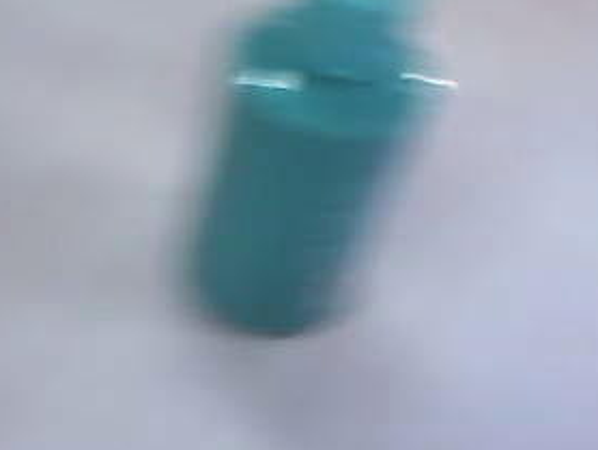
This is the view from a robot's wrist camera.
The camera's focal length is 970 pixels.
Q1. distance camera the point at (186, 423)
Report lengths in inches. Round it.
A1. 9 inches

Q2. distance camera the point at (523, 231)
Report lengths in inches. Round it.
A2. 12 inches

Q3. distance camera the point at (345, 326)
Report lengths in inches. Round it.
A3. 10 inches

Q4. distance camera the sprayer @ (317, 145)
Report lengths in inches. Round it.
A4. 8 inches

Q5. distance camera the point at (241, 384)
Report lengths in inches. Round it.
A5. 9 inches

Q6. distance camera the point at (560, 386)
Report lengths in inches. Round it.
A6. 10 inches

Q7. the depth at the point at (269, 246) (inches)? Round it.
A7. 9 inches

